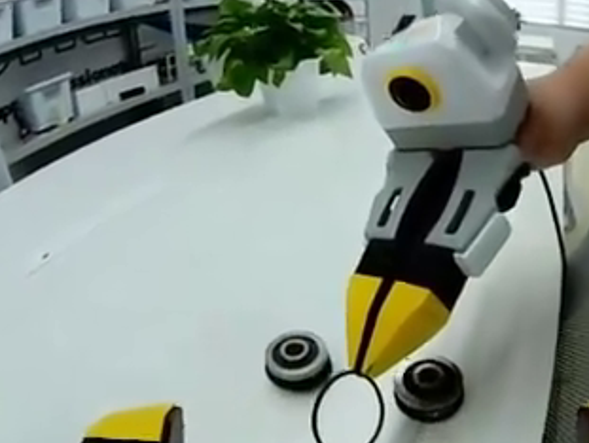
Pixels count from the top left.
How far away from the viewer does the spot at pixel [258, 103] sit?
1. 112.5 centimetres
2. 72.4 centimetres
1.
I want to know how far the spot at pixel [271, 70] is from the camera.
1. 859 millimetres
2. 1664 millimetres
1.
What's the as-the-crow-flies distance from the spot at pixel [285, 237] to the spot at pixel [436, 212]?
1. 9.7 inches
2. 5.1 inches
1.
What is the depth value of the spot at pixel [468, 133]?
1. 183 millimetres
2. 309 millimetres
1.
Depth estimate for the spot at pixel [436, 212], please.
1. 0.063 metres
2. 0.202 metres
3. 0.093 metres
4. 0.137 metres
2.
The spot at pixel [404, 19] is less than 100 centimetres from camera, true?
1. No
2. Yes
1.
